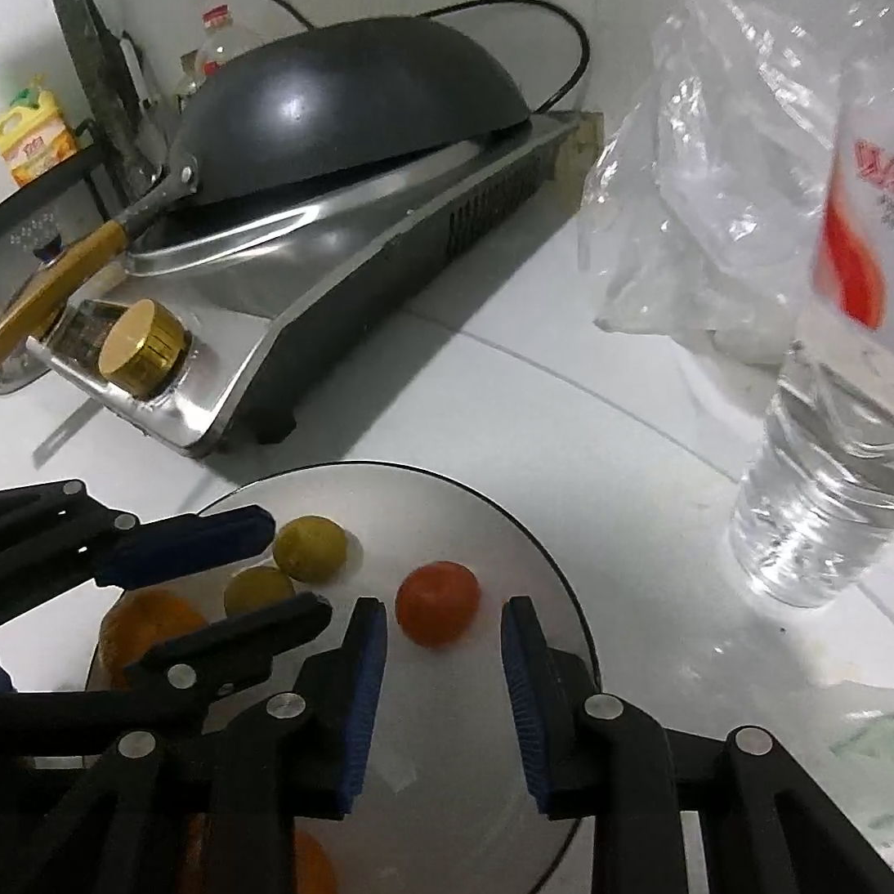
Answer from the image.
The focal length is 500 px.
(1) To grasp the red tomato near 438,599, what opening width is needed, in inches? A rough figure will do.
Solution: 1 inch.
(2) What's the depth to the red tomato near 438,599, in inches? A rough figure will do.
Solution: 6 inches.
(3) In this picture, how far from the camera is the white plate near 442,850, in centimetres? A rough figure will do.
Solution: 12 centimetres.
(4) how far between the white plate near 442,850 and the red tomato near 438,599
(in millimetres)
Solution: 79 millimetres.
